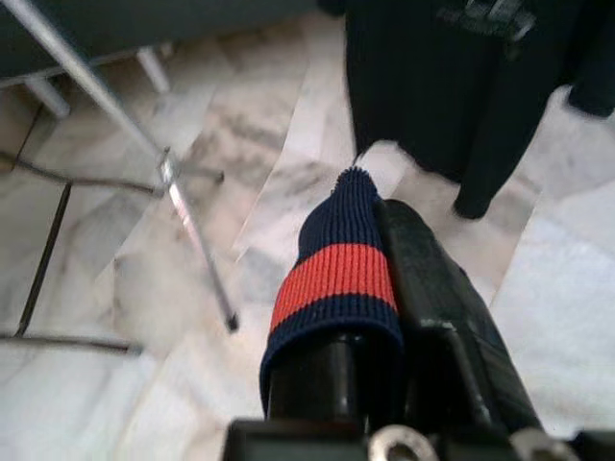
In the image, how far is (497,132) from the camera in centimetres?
59.4

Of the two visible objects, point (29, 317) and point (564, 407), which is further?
point (29, 317)

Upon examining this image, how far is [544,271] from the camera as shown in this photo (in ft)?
2.736

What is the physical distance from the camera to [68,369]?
889 millimetres

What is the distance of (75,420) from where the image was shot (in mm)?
828

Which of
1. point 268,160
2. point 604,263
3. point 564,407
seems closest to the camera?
point 564,407

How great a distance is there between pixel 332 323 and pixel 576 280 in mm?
938

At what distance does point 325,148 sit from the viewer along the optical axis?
1118 millimetres

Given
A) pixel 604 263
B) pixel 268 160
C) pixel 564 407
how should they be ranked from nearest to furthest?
pixel 564 407, pixel 604 263, pixel 268 160

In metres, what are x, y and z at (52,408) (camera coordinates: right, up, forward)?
(-0.562, -0.405, 0.850)

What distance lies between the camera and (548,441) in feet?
0.202

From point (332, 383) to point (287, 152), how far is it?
1.094m

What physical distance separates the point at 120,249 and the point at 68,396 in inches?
14.37

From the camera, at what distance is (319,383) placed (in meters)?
0.070

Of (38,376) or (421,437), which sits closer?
(421,437)

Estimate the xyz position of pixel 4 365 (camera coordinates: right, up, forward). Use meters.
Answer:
(-0.725, -0.336, 0.924)

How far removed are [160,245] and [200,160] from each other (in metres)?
0.298

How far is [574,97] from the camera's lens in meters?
0.476

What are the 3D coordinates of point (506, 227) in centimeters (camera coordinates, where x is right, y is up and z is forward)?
(46.6, -0.4, 90.0)

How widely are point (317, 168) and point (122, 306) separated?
614 mm

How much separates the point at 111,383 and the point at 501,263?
0.904 meters

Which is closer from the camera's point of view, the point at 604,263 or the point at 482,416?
the point at 482,416

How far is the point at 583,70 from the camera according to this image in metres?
0.458
